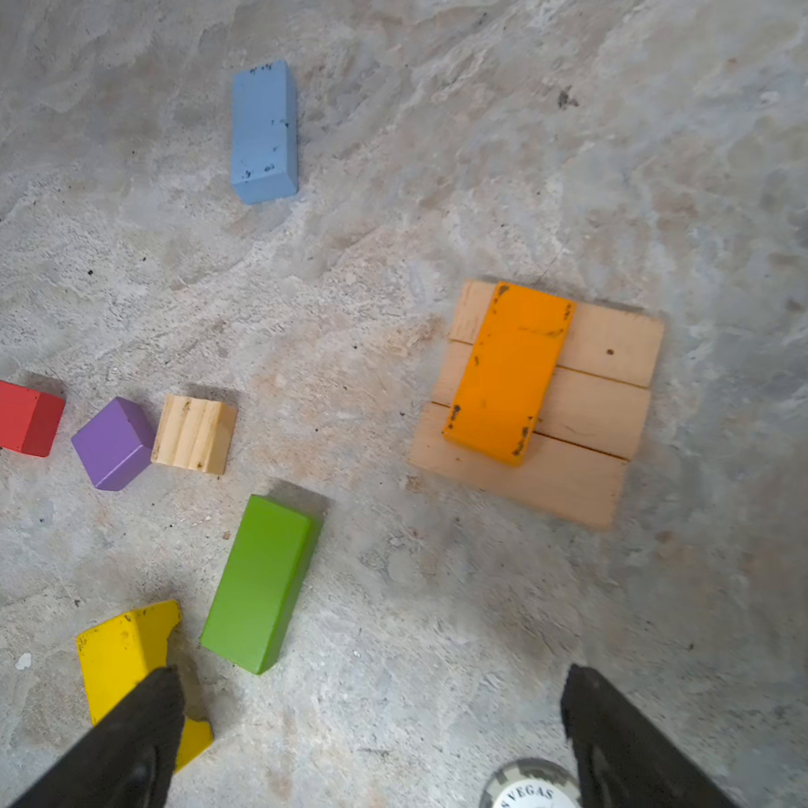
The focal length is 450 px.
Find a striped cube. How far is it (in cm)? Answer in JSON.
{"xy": [195, 434], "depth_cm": 20.1}
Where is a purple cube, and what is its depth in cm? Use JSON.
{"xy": [112, 442], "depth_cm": 20.9}
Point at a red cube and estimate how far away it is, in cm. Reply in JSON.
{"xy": [21, 418], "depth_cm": 22.4}
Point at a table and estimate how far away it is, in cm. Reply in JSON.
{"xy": [797, 209], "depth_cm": 17.4}
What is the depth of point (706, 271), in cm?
17.8
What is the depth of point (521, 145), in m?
0.20
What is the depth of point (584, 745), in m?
0.08
